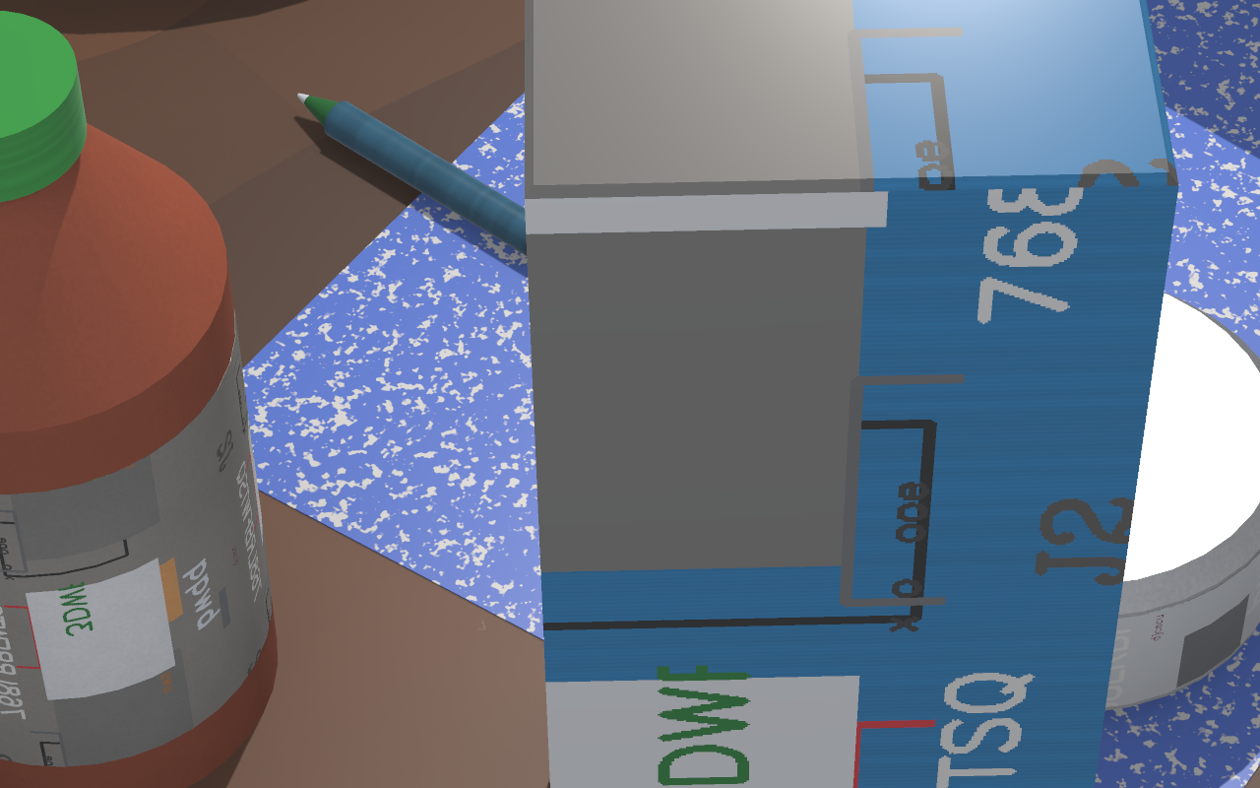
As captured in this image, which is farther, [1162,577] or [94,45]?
[94,45]

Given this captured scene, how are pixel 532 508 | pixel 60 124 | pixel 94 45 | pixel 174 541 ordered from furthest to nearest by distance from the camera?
pixel 94 45
pixel 532 508
pixel 174 541
pixel 60 124

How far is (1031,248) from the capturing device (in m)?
0.308

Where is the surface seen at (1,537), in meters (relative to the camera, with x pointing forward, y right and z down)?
(0.582, -0.101, 0.023)

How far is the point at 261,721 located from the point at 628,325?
35.0cm

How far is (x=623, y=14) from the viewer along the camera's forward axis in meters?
0.317

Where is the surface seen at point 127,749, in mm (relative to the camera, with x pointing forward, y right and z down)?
(626, -87, 62)

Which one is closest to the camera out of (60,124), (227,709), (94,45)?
(60,124)

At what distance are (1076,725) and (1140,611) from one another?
0.896 feet

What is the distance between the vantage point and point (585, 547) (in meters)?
0.336

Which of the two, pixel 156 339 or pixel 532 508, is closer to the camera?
pixel 156 339

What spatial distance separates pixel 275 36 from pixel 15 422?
0.755ft

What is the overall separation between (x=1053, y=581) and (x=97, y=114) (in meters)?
0.454

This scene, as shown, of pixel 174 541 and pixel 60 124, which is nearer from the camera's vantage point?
pixel 60 124

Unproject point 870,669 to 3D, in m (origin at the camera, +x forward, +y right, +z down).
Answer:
(0.350, 0.023, 0.027)

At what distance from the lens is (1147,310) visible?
314 mm

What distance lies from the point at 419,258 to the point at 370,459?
0.055m

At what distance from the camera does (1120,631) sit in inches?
24.79

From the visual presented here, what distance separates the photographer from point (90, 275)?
1.849 feet

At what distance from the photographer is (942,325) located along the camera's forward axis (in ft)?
1.033

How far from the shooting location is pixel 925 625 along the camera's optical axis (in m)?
0.345

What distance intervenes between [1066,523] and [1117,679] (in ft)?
1.020

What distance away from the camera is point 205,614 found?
0.616 m
